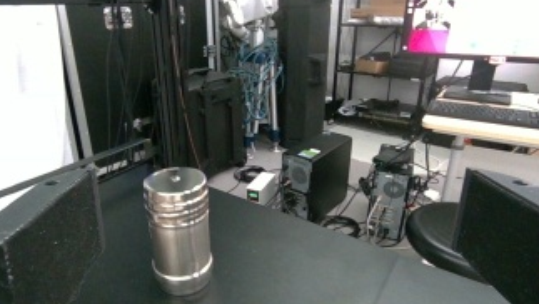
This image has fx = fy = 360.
In the real world, how wide is the can? Answer in a sentence.
Answer: It's about 3.8 centimetres across.
In this picture, how far from the camera is the can? Answer in a sentence.
Answer: It's about 22.7 centimetres away.
